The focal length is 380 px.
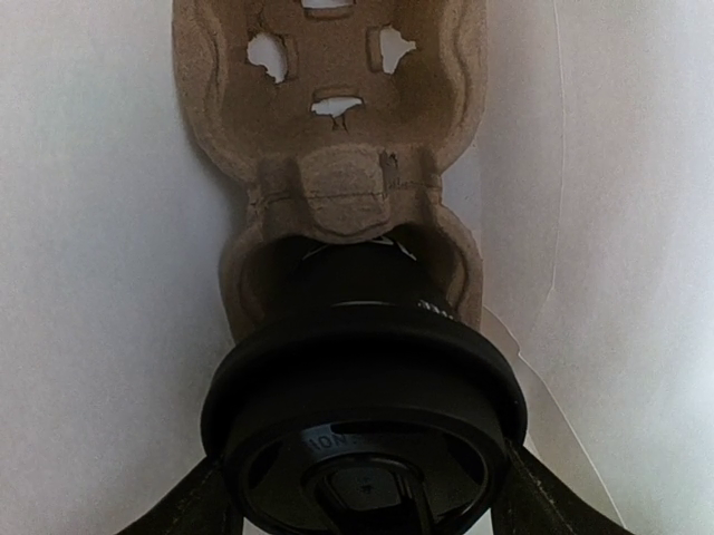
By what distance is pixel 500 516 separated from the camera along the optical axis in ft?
0.27

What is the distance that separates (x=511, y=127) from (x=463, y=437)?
139 mm

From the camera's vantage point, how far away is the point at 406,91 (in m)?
0.13

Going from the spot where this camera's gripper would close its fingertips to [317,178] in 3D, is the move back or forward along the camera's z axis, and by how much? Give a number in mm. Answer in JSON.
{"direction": "forward", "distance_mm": 27}

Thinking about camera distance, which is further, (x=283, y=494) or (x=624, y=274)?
(x=624, y=274)

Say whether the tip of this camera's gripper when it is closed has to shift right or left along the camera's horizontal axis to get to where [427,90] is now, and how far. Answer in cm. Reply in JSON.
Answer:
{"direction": "right", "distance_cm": 2.2}

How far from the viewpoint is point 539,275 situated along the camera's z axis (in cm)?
18.8

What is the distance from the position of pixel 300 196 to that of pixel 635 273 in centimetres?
20.1

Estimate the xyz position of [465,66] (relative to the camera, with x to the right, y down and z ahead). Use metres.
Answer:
(0.035, -0.067, 0.113)

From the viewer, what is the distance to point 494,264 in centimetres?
18.4

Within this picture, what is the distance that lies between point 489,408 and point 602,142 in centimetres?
15.8

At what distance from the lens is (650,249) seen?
18.5cm

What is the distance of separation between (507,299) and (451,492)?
0.13m

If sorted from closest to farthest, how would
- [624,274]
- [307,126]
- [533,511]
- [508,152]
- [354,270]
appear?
[533,511] → [354,270] → [307,126] → [508,152] → [624,274]

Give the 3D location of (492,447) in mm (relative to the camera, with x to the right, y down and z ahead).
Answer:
(27, 38, 69)

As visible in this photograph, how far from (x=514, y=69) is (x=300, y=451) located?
167 mm

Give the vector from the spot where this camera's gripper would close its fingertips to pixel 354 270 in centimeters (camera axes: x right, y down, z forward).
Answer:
(-0.4, -5.3, 1.3)

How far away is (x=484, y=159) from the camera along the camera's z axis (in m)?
0.16

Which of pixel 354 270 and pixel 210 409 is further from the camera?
pixel 354 270

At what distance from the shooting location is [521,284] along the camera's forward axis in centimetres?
19.0

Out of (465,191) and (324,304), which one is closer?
(324,304)

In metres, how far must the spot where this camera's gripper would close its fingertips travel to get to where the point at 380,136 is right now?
0.10

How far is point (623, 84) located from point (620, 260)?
0.328 feet

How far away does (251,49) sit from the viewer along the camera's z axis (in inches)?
5.04

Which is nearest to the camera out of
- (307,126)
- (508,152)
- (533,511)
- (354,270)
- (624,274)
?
(533,511)

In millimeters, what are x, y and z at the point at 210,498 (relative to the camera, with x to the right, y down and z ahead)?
(-35, 53, 70)

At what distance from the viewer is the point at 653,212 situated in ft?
0.58
